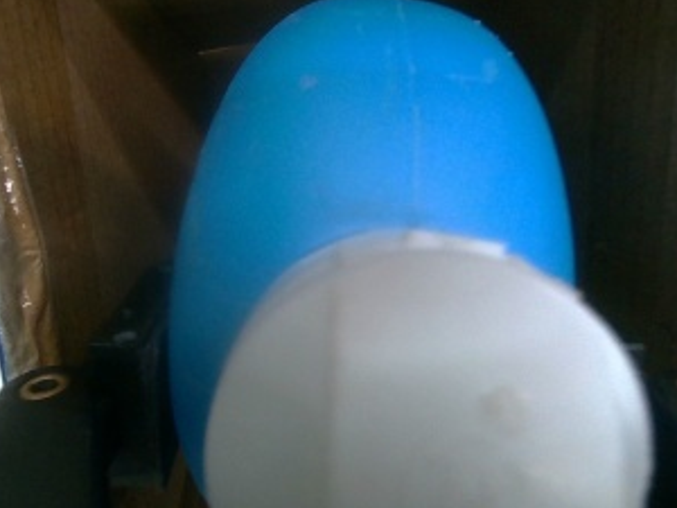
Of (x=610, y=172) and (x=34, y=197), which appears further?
(x=610, y=172)

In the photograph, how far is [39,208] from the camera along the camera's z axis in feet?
0.200

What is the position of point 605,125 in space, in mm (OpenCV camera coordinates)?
(45, -22, 88)

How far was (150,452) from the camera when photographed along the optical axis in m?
0.071

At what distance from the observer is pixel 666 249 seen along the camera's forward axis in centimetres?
7.1

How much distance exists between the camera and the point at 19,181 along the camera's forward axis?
6.1 cm

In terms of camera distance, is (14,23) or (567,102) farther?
(567,102)

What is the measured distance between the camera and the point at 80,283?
0.236ft

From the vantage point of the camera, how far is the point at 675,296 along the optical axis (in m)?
0.070

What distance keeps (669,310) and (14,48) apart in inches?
3.82

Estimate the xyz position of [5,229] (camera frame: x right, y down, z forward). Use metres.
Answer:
(-0.043, -0.003, 0.059)

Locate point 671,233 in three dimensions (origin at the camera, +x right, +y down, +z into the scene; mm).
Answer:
(44, -3, 70)

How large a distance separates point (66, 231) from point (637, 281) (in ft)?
0.278

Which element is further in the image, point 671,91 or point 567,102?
point 567,102

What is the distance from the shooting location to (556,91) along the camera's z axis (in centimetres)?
9.6

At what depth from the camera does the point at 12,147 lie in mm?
60

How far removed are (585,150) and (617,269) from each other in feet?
0.075

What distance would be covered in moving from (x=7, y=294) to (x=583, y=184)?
0.299ft

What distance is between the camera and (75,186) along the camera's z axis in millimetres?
72
